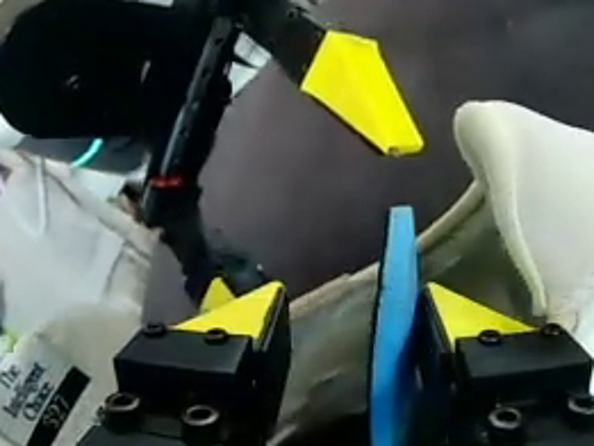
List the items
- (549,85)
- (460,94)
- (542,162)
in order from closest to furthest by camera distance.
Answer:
(542,162), (549,85), (460,94)

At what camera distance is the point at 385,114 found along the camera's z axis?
0.434 ft

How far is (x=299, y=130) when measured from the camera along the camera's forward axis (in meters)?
0.51

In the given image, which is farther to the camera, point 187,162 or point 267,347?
point 187,162

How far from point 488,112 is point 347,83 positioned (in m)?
0.05

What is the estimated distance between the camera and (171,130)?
209mm

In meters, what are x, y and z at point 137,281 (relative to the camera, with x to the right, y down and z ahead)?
(-0.335, 0.133, 0.977)

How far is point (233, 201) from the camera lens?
1.841 feet

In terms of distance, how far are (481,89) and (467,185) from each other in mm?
73

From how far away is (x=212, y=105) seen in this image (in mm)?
208

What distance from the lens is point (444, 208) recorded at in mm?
267

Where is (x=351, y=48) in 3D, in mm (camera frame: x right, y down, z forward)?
(16, -51, 135)

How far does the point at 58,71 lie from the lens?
16.6 centimetres

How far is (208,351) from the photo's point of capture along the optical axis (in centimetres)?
8.2

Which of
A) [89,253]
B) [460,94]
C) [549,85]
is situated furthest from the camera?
[89,253]

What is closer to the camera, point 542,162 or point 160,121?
point 542,162

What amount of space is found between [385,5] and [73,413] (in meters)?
0.49

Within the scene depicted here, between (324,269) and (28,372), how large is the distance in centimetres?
22.9

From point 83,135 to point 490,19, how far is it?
0.29 m

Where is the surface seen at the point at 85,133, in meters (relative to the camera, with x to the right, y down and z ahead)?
(-0.094, -0.035, 0.195)

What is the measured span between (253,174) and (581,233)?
0.48 metres

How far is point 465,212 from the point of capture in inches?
5.06

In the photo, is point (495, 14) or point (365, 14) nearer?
point (495, 14)
